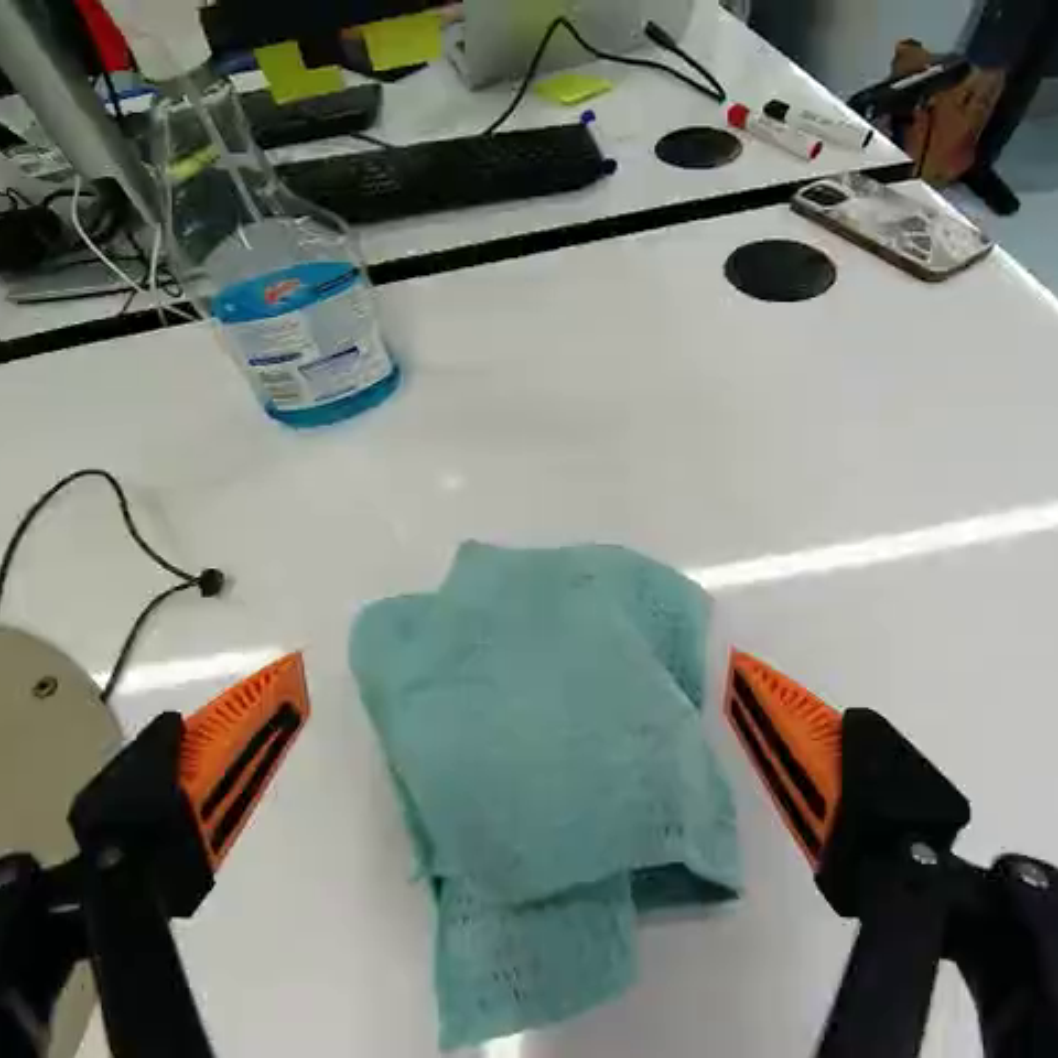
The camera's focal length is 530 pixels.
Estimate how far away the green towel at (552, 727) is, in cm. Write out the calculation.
Physical size ≈ 19.9 cm
Edge pixels: (509, 546), (616, 994)
Apparent size = √((616 − 509)² + (994 − 546)²) = 461 px
Depth = focal length × physical size ÷ apparent size = 530 × 19.9 ÷ 461 = 22.9 cm
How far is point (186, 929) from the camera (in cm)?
23.9
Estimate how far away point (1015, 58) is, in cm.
153.9
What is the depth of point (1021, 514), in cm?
31.6
